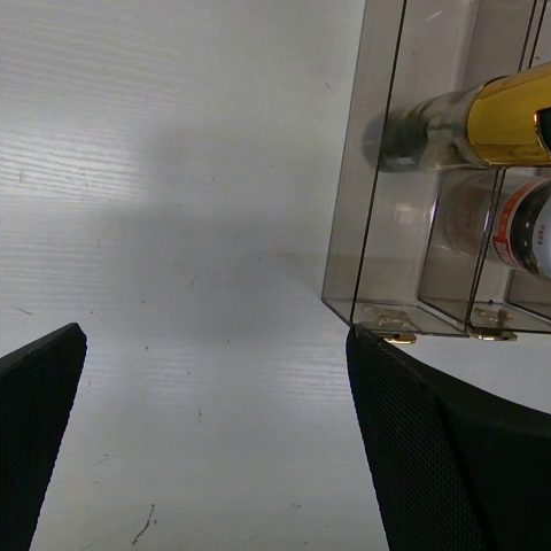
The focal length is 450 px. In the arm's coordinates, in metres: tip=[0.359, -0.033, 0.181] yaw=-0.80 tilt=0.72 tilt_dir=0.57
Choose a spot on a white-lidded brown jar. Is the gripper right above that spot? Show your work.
White-lidded brown jar: at (545, 218)
Spot straight below the gripper: (180, 259)
Offset right in the picture ~ 0.198 m
Offset up in the picture ~ 0.033 m
Picture right, in the arm's axes = (cos(yaw), sin(yaw)) = (cos(-0.80), sin(-0.80)) = (0.697, -0.717)
Picture up, in the arm's axes = (-sin(yaw), cos(yaw)) = (0.717, 0.697)
Move = offset right * picture right + offset up * picture up = 0.198 * (0.697, -0.717) + 0.033 * (0.717, 0.697) = (0.162, -0.119) m
Goal = tip + move = (0.359, -0.033) + (0.162, -0.119) = (0.521, -0.152) m
Distance to move = sqrt(0.162**2 + (-0.119)**2) = 0.201 m
Lined up (within 0.02 m)? 0.201 >= 0.02, so no
